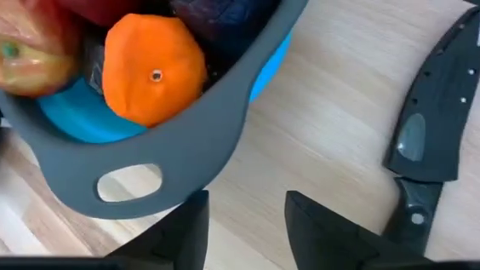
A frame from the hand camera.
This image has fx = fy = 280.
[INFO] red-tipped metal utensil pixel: No red-tipped metal utensil in this image.
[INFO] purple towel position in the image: No purple towel visible.
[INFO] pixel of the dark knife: column 430, row 135
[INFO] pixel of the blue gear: Not found.
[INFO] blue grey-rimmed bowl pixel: column 162, row 153
